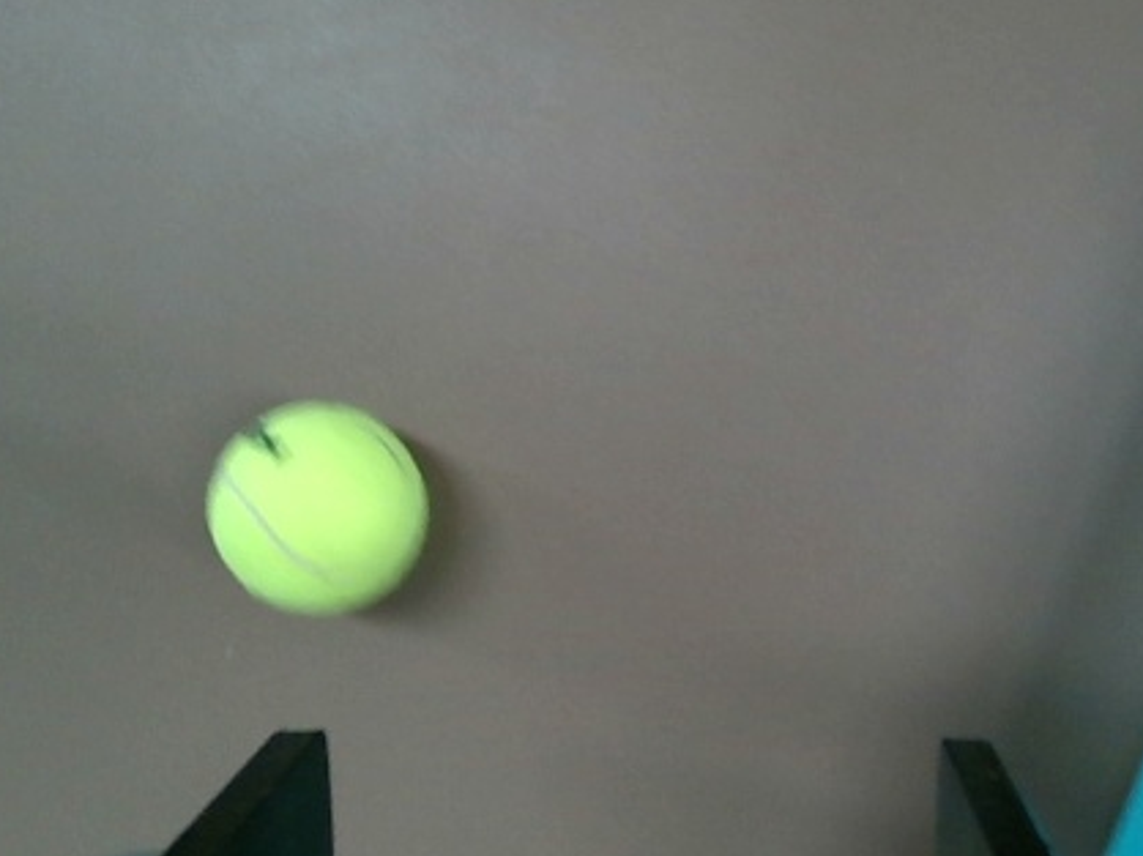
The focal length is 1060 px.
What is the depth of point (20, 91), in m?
0.376
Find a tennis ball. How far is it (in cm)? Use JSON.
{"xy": [318, 510], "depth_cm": 32.4}
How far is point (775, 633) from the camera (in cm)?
38.0
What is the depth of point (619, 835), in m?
0.381
